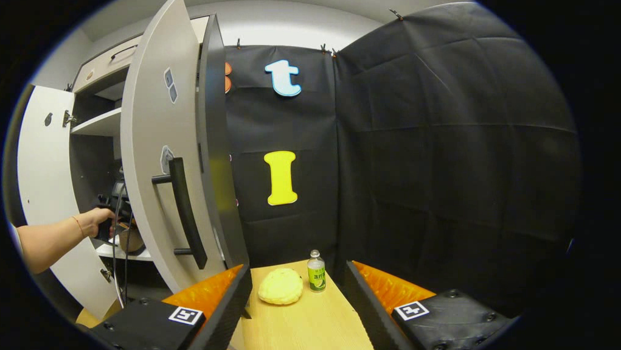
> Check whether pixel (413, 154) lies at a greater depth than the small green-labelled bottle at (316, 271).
yes
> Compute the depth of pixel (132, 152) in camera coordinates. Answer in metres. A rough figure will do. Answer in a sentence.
It's roughly 0.12 metres from the lens.
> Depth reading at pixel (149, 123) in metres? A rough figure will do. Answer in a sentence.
I'd say 0.15 metres.
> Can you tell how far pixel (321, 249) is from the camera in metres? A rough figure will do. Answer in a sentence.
I'd say 1.22 metres.
